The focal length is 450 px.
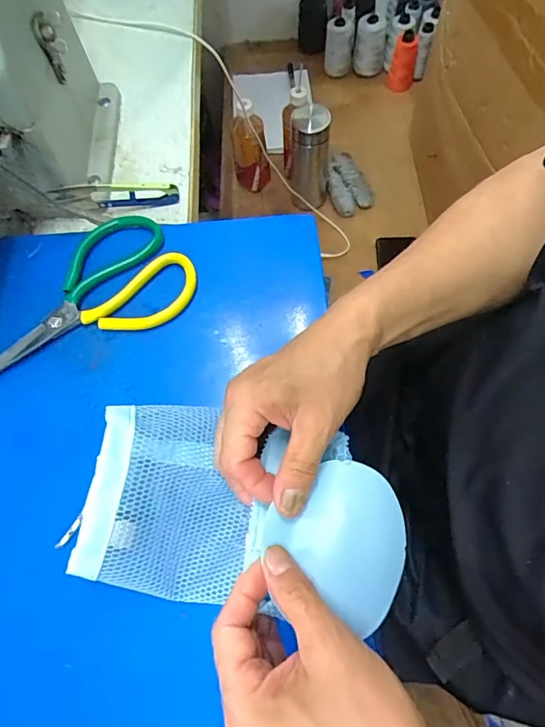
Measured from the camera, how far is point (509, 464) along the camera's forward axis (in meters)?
0.266

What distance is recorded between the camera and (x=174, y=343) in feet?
1.248

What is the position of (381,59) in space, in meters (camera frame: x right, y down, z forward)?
(0.260, -0.729, 1.074)

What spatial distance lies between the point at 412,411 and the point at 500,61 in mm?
451

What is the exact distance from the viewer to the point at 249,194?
984mm

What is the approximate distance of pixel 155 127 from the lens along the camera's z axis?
512 mm

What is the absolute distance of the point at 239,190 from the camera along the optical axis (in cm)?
97.9

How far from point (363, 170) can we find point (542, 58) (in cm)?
52.4

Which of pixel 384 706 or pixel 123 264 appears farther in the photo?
pixel 123 264

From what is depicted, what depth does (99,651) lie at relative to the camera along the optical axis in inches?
20.37

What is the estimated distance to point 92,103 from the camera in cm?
50.1

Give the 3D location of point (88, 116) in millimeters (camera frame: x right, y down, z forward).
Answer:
(-204, -273, 496)

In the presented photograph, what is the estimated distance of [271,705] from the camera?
20.2 centimetres

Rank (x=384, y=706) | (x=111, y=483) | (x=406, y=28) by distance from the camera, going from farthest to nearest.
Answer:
1. (x=406, y=28)
2. (x=111, y=483)
3. (x=384, y=706)

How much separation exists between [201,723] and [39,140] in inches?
23.94

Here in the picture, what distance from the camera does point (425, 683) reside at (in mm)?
361

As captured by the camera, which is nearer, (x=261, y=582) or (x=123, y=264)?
(x=261, y=582)

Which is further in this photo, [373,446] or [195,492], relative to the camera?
[373,446]

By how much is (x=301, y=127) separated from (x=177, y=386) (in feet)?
1.988

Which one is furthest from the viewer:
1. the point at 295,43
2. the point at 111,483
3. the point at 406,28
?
the point at 295,43

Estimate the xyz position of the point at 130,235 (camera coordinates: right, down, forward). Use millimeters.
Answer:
(-131, -118, 414)

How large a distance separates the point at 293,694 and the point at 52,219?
45.6cm

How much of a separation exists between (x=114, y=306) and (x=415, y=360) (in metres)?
0.292
